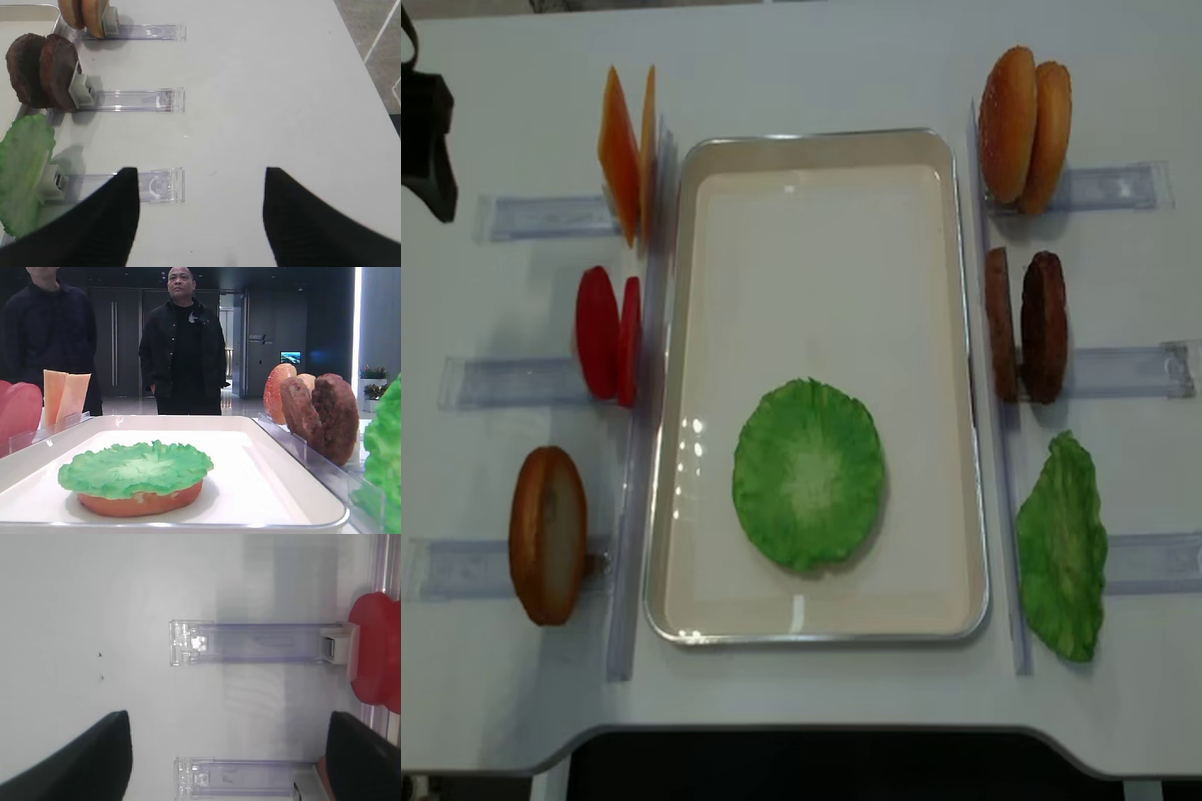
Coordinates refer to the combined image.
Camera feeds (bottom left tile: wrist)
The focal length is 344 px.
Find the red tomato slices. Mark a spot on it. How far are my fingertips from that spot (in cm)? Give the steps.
Where the fingertips would meet: at (229, 724), depth ≈ 12.1 cm
Red tomato slices: at (398, 654), depth ≈ 21.2 cm
Ahead = object depth − fingertip depth = 21.2 − 12.1 = 9.1 cm
Right of the fingertips ≈ 10.4 cm
Down from the fingertips ≈ -2.3 cm
Straight-line distance = √(ahead² + right² + down²) = √(9.1² + 10.4² + (-2.3)²) = 14.0 cm
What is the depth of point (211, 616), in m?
0.293
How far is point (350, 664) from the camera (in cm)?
24.7
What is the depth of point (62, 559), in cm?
28.6
